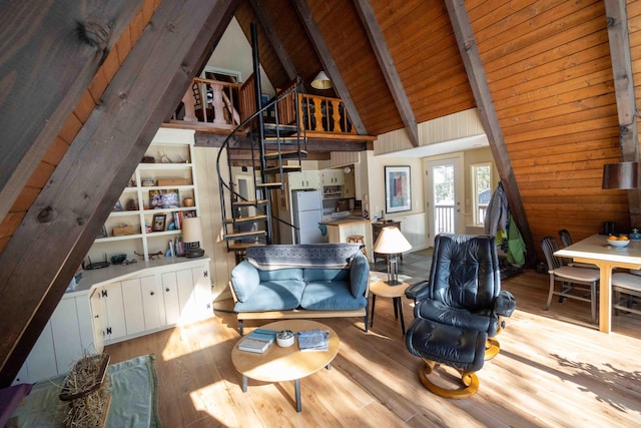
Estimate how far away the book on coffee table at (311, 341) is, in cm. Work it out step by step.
Edge pixels: (297, 340), (329, 340)
Physical size ≈ 25.4 cm
Size in pixels = 329 − 297 = 32 px
Focal length ≈ 300 px
Depth = focal length × physical size ÷ size in pixels = 300 × 25.4 ÷ 32 = 238.1 cm
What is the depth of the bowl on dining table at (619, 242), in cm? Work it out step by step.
Edge pixels: (607, 241), (630, 242)
Physical size ≈ 23.9 cm
Size in pixels = √((630 − 607)² + (242 − 241)²) = 23 px
Depth = focal length × physical size ÷ size in pixels = 300 × 23.9 ÷ 23 = 311.7 cm
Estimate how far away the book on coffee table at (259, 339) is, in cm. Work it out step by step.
Edge pixels: (239, 341), (274, 341)
Physical size ≈ 28.3 cm
Size in pixels = 274 − 239 = 35 px
Depth = focal length × physical size ÷ size in pixels = 300 × 28.3 ÷ 35 = 242.6 cm
